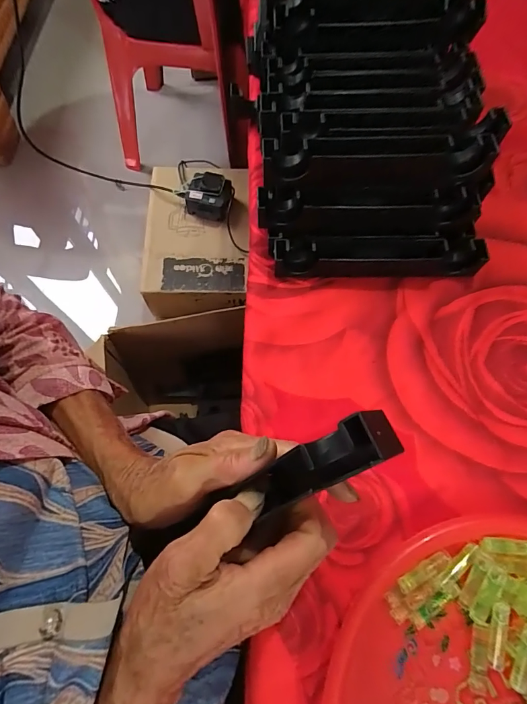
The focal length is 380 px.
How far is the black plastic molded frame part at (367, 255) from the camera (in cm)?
37.4
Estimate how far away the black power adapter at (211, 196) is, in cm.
79.1
